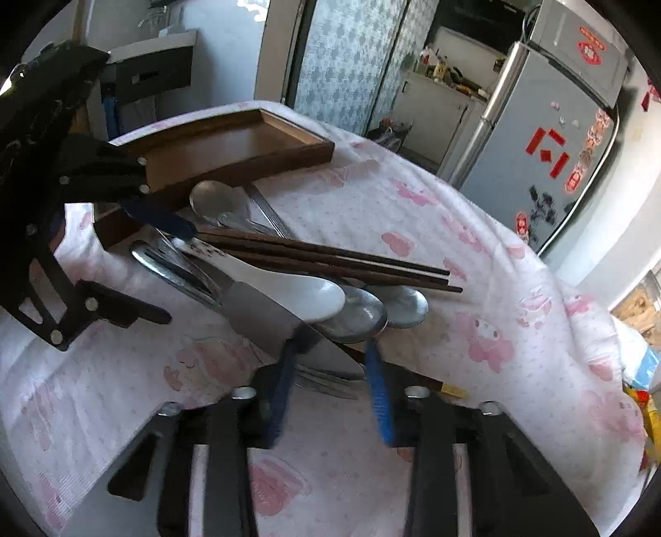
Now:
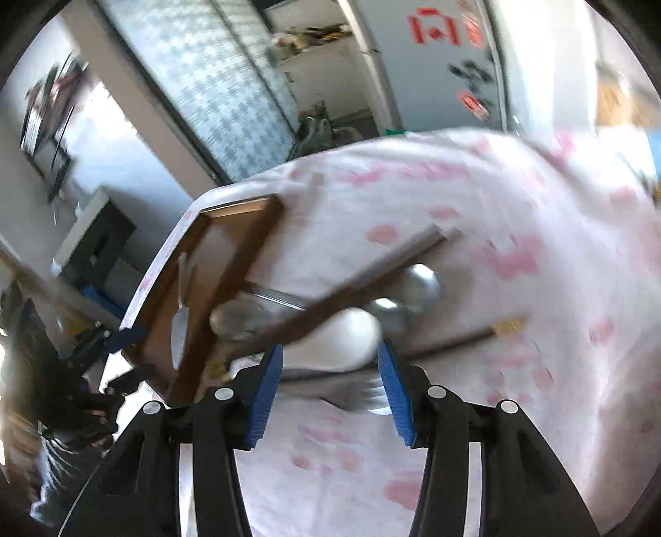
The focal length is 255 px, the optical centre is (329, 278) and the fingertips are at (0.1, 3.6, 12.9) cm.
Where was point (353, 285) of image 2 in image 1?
[348, 258]
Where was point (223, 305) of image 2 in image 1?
[217, 184]
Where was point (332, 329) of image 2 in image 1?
[300, 277]
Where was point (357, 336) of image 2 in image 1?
[319, 302]
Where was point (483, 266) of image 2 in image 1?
[461, 334]
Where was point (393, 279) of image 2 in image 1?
[386, 284]
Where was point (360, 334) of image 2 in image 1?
[323, 302]
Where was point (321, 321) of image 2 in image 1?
[296, 262]
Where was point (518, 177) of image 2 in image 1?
[528, 296]
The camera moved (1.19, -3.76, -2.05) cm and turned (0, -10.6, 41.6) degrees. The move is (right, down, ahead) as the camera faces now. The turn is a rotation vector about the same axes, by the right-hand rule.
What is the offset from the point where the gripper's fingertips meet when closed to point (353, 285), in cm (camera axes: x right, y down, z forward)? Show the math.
Same point in image 1: (348, 258)
Lens distortion: small
Corrected for the turn = (348, 258) rotated by (0, 10.6, -41.6) degrees = (374, 233)
Disparity in y = 233 - 285 = -52 px
Pixels from centre = 233 - 278 = -45 px
Depth = (focal length · move down - pixels from centre · move ahead) / disparity = (255 · (-3.76) - (-45) · (-2.05)) / (-52) = (-958.8 - 92.25) / (-52) = -1051.05 / (-52) = 20.2 cm
Right of the camera = (x - centre x) · depth / focal length = (353 - 329) · 20.2 / 255 = 1.9 cm
Down from the camera = (y - centre y) · depth / focal length = (285 - 278) · 20.2 / 255 = 0.6 cm
From the fingertips = (right, down, depth) - fingertips = (1.9, 0.6, 20.2) - (0.1, 3.6, 12.9) = (1.8, -3.0, 7.3) cm
Is that point where the fingertips would close? no
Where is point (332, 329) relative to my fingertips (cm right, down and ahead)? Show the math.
Same point in image 1: (300, 277)
Lens distortion: small
Corrected for the turn = (300, 277) rotated by (0, 10.6, -41.6) degrees = (350, 280)
Disparity in y = 280 - 329 = -49 px
Pixels from centre = 280 - 278 = 2 px
Depth = (focal length · move down - pixels from centre · move ahead) / disparity = (255 · (-3.76) - 2 · (-2.05)) / (-49) = (-958.8 - (-4.1)) / (-49) = -954.7 / (-49) = 19.5 cm
Right of the camera = (x - centre x) · depth / focal length = (332 - 329) · 19.5 / 255 = 0.2 cm
Down from the camera = (y - centre y) · depth / focal length = (329 - 278) · 19.5 / 255 = 3.9 cm
From the fingertips = (right, down, depth) - fingertips = (0.2, 3.9, 19.5) - (0.1, 3.6, 12.9) = (0.1, 0.3, 6.6) cm
Is that point where the fingertips would close? no
